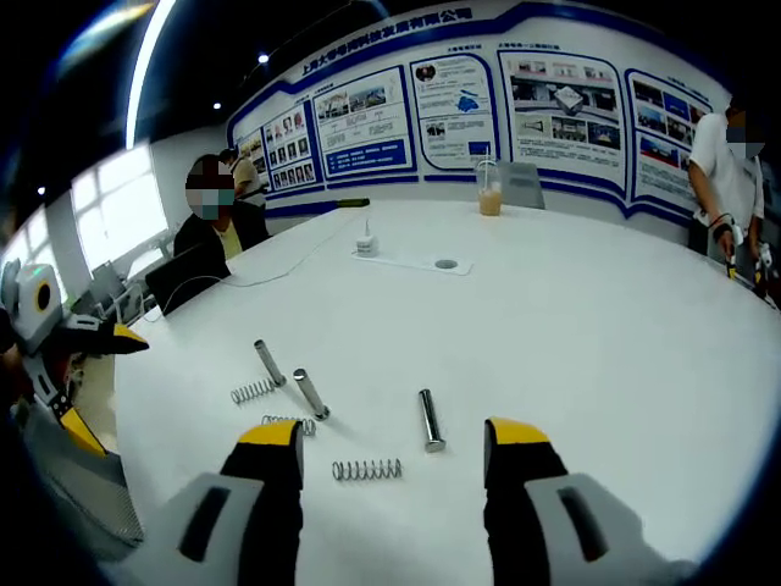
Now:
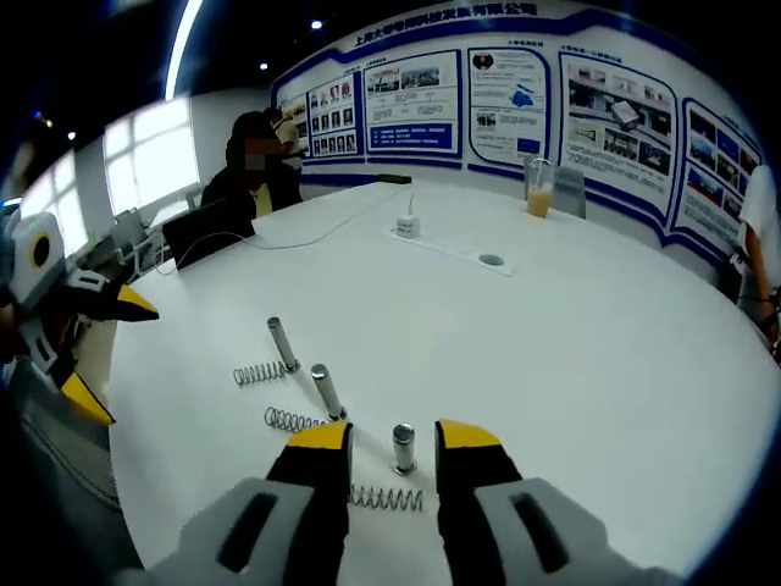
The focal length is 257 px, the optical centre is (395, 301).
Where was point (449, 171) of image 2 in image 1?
[407, 185]
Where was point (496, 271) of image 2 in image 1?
[453, 274]
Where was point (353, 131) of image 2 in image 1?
[310, 160]
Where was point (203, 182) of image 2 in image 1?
[172, 229]
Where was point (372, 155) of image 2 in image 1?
[331, 181]
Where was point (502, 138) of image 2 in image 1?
[453, 145]
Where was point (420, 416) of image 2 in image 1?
[393, 403]
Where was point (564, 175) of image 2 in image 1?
[517, 170]
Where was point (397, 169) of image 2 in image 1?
[356, 191]
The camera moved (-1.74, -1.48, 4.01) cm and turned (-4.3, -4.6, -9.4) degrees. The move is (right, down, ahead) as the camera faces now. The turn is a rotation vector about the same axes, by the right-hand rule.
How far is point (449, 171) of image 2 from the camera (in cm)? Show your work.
In image 1: (407, 185)
Lens distortion: too large to triangulate
Depth by eye ≈ 213.4 cm
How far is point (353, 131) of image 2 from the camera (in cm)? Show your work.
In image 1: (310, 160)
Lens distortion: too large to triangulate
Depth by eye ≈ 256.7 cm
